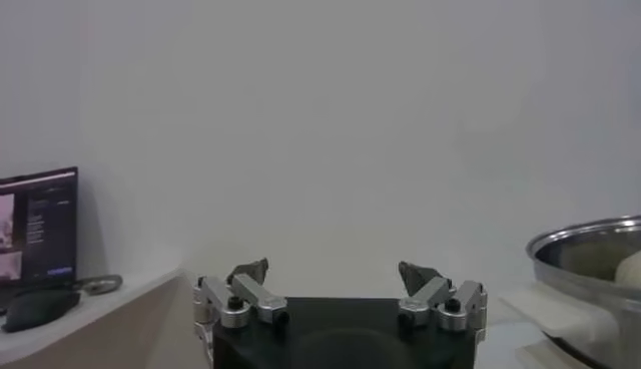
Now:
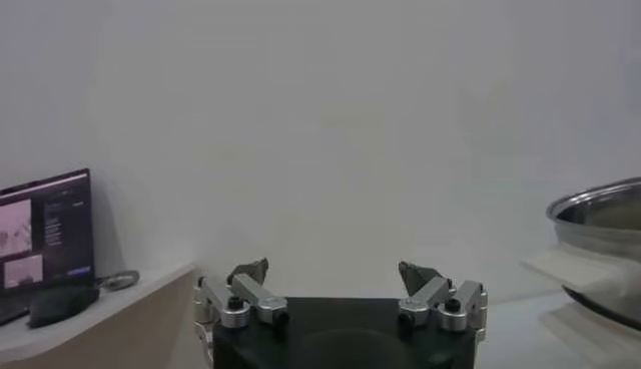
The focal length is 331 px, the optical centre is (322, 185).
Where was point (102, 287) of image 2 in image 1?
[83, 290]
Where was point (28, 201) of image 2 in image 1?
[11, 196]
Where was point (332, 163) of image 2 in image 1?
[323, 179]
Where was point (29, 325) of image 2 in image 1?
[5, 328]
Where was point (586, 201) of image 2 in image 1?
[563, 238]
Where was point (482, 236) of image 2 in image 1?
[465, 259]
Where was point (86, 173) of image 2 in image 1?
[74, 172]
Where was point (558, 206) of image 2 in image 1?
[537, 243]
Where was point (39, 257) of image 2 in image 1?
[19, 254]
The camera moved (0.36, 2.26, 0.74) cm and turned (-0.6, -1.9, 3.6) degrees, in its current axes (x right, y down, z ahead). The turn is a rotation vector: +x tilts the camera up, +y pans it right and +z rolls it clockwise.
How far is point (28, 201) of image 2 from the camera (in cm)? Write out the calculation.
Same point in image 1: (11, 196)
Lens distortion: small
Corrected for the turn = (11, 196) rotated by (0.6, 1.9, -3.6) degrees = (32, 211)
Parallax in y = 211 - 201 = 10 px
Pixels from centre = 211 - 185 = 26 px
Depth = (focal length * move down - pixels from centre * move ahead) / parallax = (331 * 2.26 - 26 * 0.74) / 10 = (748.06 - 19.24) / 10 = 728.82 / 10 = 72.9 cm
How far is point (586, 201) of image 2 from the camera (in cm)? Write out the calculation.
Same point in image 1: (563, 238)
Lens distortion: small
Corrected for the turn = (563, 238) rotated by (0.6, 1.9, -3.6) degrees = (583, 220)
Parallax in y = 220 - 201 = 19 px
Pixels from centre = 220 - 185 = 35 px
Depth = (focal length * move down - pixels from centre * move ahead) / parallax = (331 * 2.26 - 35 * 0.74) / 19 = (748.06 - 25.9) / 19 = 722.16 / 19 = 38.0 cm
